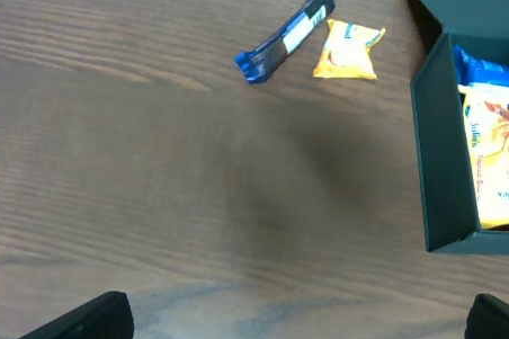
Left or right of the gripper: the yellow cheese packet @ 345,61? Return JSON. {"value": "right"}
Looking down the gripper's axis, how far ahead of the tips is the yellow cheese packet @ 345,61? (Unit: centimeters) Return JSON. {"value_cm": 31.1}
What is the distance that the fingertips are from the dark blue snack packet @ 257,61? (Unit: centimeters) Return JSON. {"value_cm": 30.3}
